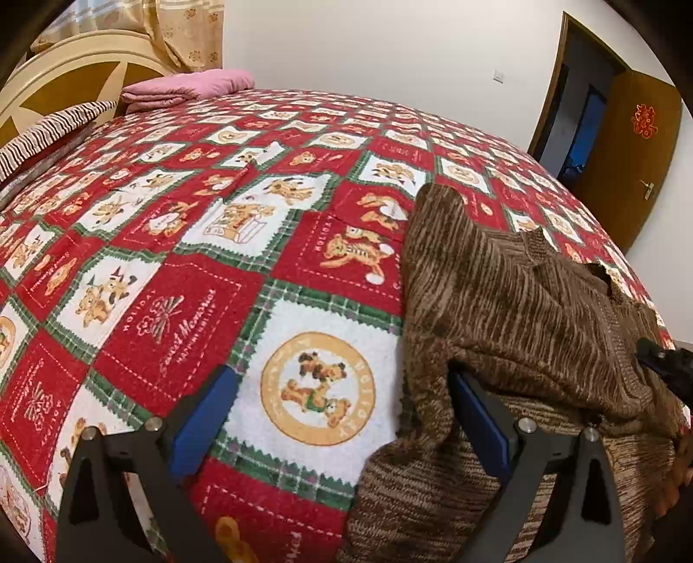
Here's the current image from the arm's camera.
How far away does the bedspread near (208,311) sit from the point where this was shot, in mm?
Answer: The depth is 127 mm.
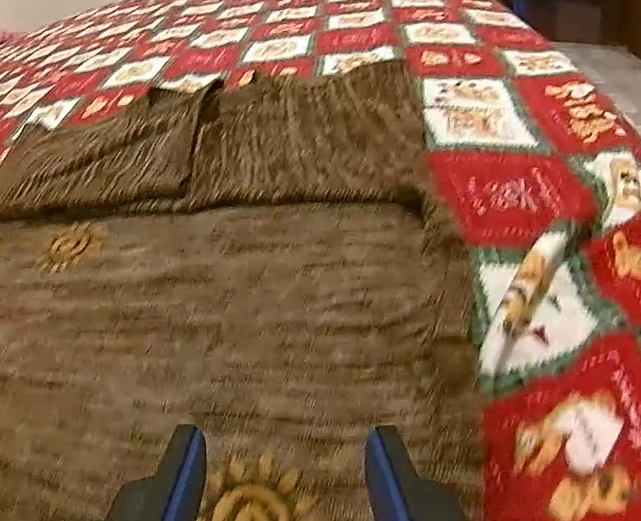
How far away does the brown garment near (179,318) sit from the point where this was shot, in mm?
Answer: The depth is 242 mm.
